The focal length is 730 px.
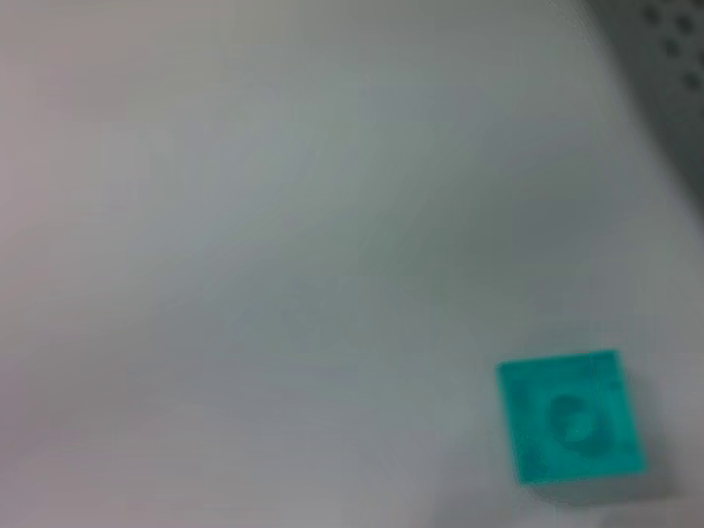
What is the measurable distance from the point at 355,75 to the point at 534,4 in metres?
0.063

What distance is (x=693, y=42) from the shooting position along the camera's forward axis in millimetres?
169

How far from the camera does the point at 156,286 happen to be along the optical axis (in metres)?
0.223

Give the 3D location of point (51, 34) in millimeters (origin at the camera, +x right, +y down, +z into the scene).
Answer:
(-101, -77, 248)

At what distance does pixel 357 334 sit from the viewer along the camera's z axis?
214 mm

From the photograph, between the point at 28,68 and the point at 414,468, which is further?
the point at 28,68

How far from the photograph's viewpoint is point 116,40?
246 millimetres

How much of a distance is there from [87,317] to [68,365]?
0.049ft

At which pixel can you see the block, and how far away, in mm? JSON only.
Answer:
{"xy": [568, 415], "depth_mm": 199}

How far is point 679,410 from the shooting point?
202mm

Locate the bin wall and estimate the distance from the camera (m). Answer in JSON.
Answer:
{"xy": [682, 87], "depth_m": 0.181}

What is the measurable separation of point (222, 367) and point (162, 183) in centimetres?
6.2

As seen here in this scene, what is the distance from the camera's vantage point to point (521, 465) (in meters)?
0.197

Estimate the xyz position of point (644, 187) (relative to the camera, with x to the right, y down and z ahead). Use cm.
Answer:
(8.8, -2.3, 22.1)

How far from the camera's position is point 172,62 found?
243 mm

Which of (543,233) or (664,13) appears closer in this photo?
(664,13)

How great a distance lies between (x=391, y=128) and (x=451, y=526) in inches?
4.71

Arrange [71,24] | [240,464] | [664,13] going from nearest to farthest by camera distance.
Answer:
1. [664,13]
2. [240,464]
3. [71,24]

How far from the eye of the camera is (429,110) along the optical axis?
232mm
